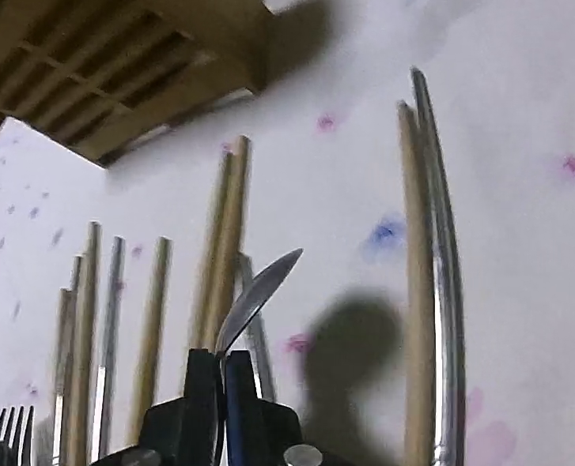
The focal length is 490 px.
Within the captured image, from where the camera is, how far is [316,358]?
14.2 centimetres

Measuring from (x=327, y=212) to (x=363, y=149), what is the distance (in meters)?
0.025

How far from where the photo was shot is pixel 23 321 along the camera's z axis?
0.284m

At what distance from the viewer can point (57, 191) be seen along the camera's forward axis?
340mm

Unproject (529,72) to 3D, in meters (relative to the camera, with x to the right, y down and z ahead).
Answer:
(0.077, -0.049, 0.134)

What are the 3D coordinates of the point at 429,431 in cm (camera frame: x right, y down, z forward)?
(3.7, 4.9, 11.1)

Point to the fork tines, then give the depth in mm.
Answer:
(17, 422), 230 mm

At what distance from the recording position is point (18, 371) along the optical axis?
26.0 centimetres

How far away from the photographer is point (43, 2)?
176 mm

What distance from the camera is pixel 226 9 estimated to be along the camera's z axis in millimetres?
214

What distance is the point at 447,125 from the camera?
0.482 ft

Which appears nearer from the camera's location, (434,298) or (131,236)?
(434,298)

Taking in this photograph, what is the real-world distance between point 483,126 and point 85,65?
18.4cm

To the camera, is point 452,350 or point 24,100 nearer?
point 452,350

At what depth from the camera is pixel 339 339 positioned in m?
0.140

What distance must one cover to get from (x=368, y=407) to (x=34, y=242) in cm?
29.5

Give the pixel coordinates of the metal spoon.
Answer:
(256,292)

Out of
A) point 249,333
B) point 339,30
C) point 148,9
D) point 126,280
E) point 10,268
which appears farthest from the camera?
point 10,268

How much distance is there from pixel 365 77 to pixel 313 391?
0.116 m
